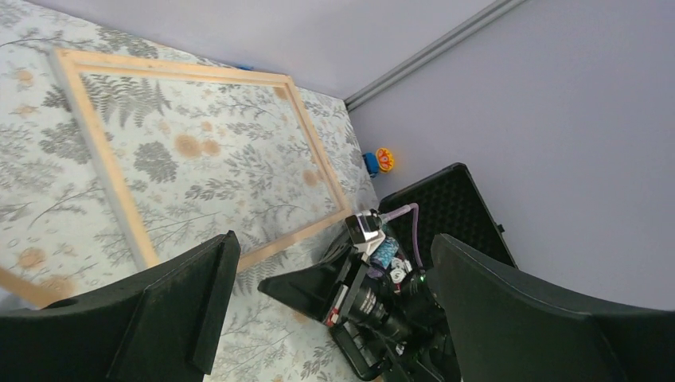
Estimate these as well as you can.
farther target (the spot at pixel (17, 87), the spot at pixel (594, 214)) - The spot at pixel (594, 214)
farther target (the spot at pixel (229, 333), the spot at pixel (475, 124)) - The spot at pixel (475, 124)
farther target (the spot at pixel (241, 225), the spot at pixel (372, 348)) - The spot at pixel (372, 348)
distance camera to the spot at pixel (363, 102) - 98 cm
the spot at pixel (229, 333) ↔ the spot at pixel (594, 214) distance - 73 cm
